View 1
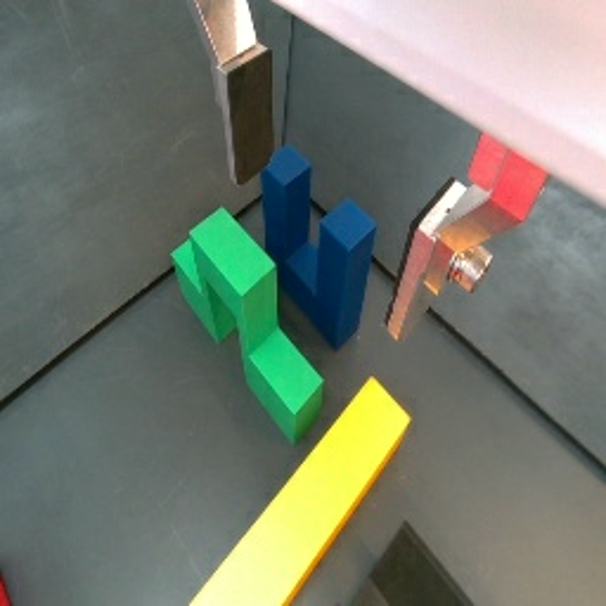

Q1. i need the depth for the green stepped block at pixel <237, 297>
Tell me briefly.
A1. 9.6 inches from the camera.

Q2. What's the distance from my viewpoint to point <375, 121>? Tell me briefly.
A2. Its depth is about 15.0 inches.

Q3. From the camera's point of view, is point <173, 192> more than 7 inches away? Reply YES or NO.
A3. YES

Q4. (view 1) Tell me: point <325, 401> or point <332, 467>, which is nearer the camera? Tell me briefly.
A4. Should be point <332, 467>.

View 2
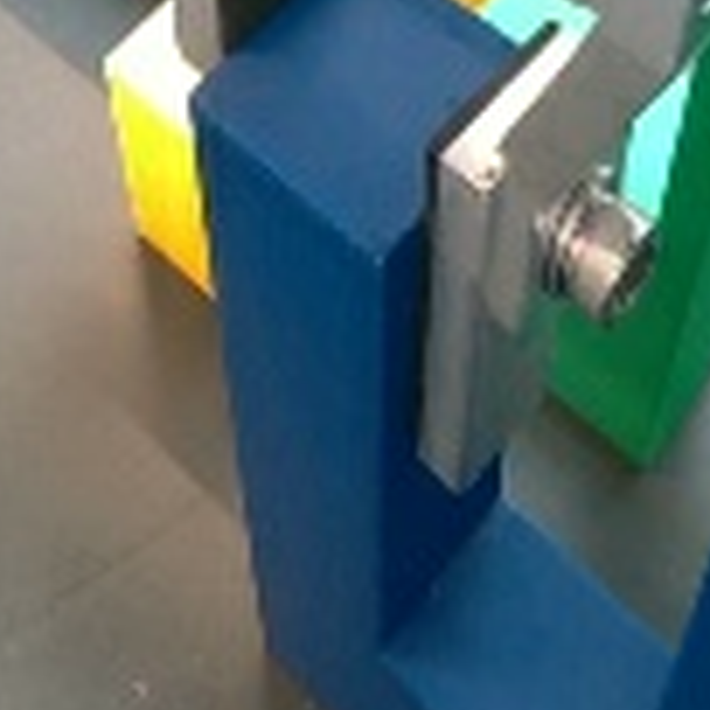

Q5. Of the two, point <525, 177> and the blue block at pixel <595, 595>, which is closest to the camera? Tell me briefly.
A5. Looks like point <525, 177>.

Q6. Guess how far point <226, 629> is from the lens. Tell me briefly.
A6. Looks like 8.1 inches.

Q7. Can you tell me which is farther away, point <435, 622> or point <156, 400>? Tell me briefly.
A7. Point <156, 400> is deeper.

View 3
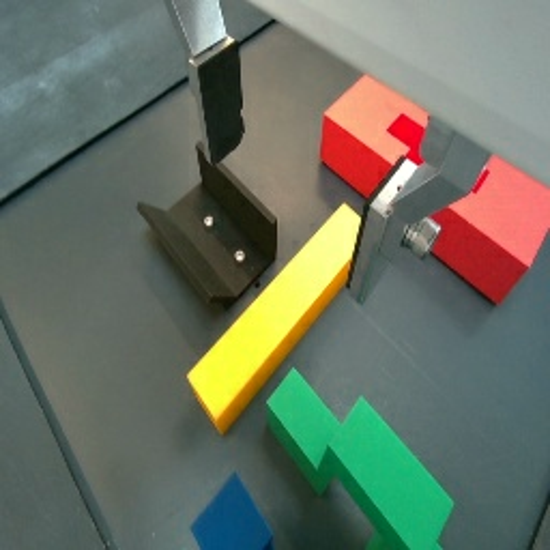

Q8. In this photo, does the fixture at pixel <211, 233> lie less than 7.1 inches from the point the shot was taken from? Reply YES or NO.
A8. NO

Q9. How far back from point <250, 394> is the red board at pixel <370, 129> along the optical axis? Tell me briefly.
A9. Roughly 3.3 inches farther from the camera.

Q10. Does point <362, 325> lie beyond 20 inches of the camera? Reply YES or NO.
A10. NO

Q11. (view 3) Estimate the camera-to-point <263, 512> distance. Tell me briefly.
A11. Close to 10.2 inches.

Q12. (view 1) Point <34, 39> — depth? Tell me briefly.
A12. Approximately 12.0 inches.

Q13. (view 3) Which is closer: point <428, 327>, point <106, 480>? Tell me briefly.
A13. Point <106, 480> is closer.

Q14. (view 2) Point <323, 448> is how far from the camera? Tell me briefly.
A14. About 5.7 inches from the camera.

